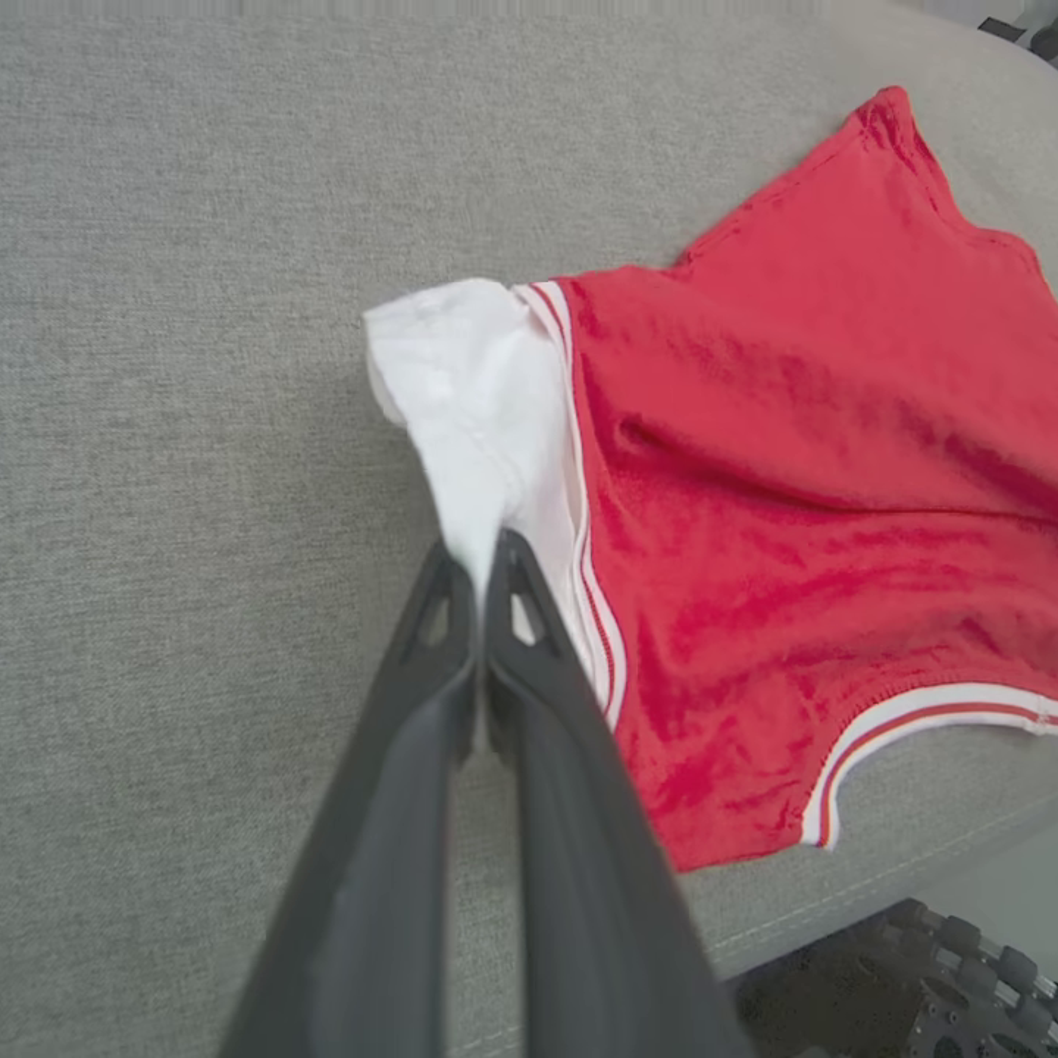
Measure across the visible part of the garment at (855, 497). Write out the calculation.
Real size: about 20.3 cm
Endpoints: (728, 217), (957, 722)
Size in pixels = sqrt((957 - 728)^2 + (722 - 217)^2) = 554 px
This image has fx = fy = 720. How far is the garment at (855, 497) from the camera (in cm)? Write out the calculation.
Depth = focal length * real size / size in pixels = 720 * 20.3 / 554 = 26.4 cm
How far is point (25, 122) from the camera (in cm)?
20.1
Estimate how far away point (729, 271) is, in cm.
27.1
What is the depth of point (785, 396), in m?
0.244
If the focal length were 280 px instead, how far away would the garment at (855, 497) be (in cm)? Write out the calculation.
Depth = focal length * real size / size in pixels = 280 * 20.3 / 554 = 10.3 cm
